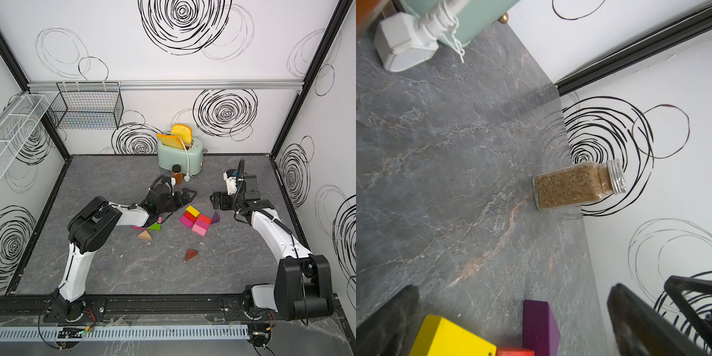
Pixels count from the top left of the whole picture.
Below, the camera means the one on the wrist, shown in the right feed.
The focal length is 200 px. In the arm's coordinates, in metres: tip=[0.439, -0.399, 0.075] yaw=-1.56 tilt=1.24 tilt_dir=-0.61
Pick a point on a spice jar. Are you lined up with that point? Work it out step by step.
Spice jar: at (578, 186)
Going straight down, the gripper lands at: (425, 288)
Offset right in the picture ≈ 0.155 m
Offset up in the picture ≈ 0.103 m
Picture right, in the arm's axes = (cos(yaw), sin(yaw)) = (cos(-1.56), sin(-1.56)) = (0.011, -1.000)
Picture up, in the arm's axes = (-sin(yaw), cos(yaw)) = (1.000, 0.011)
Move = offset right × picture right + offset up × picture up = 0.155 × (0.011, -1.000) + 0.103 × (1.000, 0.011) = (0.105, -0.154) m
Target = tip + move = (0.439, -0.399) + (0.105, -0.154) = (0.544, -0.553) m
Length of the move = √(0.105² + (-0.154)²) = 0.186 m
Lined up (within 0.02 m)? 0.186 ≥ 0.02, so no
